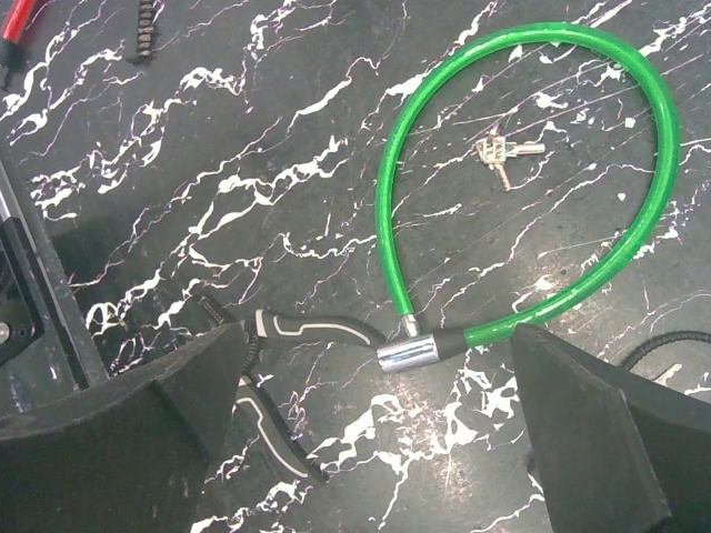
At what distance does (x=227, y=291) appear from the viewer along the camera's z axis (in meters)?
0.393

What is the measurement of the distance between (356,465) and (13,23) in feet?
1.780

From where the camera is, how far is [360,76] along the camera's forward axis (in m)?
0.372

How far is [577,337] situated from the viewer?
297 millimetres

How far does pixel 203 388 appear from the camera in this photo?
0.119m

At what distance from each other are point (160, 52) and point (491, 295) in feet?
1.200

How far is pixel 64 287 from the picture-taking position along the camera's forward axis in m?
0.459

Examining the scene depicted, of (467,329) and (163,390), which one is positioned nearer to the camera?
(163,390)

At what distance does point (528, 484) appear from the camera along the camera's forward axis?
0.977 feet

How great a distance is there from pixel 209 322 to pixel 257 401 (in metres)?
0.078

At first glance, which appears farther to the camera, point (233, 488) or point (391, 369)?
point (233, 488)

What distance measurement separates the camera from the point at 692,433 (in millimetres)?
61

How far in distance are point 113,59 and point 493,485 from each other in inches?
19.31

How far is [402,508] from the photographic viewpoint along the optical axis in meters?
0.325

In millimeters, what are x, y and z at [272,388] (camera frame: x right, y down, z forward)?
(-62, 92, 369)

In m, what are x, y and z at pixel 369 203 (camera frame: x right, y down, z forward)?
(0.011, -0.046, 0.358)
